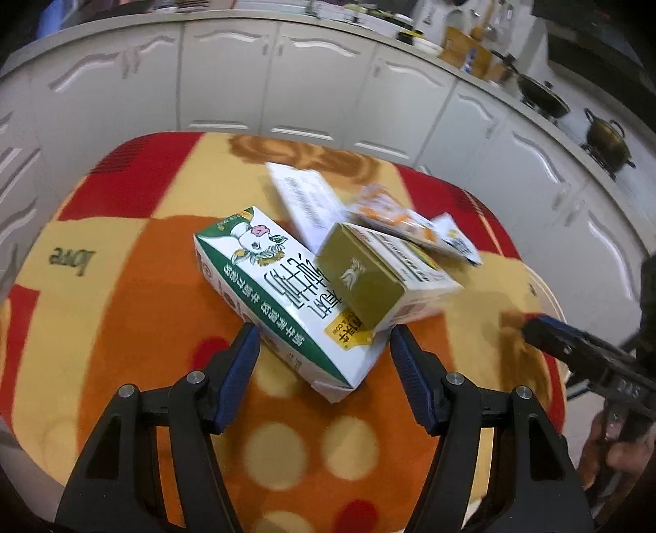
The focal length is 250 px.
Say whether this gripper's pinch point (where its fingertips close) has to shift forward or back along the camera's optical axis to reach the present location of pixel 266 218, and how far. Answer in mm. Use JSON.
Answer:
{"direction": "forward", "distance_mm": 23}

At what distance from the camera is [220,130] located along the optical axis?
111.0cm

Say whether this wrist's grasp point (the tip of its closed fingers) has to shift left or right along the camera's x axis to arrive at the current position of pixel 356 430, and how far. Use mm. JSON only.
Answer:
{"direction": "right", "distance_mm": 18}

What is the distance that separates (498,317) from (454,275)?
0.213 ft

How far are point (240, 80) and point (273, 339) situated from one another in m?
1.267

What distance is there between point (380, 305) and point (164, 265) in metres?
0.147

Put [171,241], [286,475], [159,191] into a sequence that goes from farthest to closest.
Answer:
[159,191]
[171,241]
[286,475]

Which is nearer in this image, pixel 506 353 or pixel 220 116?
pixel 506 353

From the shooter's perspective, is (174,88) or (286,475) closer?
(286,475)

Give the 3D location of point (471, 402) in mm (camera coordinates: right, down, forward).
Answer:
(47, 42, 62)

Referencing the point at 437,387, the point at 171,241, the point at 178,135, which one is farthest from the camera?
the point at 178,135

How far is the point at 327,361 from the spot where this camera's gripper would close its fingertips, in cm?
2.5

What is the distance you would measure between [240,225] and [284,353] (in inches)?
3.07

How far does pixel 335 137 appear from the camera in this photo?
4.062 feet

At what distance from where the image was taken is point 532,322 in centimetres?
12.4

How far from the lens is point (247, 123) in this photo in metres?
1.112

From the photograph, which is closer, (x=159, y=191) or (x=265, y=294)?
(x=265, y=294)

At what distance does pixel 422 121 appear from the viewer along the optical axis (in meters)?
1.150

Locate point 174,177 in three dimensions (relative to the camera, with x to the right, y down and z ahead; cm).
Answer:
(-15.1, -9.1, 21.1)

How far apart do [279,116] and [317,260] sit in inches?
49.50

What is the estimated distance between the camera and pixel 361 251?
0.370ft

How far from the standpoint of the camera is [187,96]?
905 millimetres

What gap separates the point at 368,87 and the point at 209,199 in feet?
3.911

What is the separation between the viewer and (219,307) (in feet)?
0.487

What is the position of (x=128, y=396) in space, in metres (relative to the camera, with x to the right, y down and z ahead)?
(-0.066, 0.043, 0.057)

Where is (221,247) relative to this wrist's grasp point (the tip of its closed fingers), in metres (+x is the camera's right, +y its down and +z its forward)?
(-0.057, -0.047, 0.000)

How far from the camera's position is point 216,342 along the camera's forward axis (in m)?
0.134
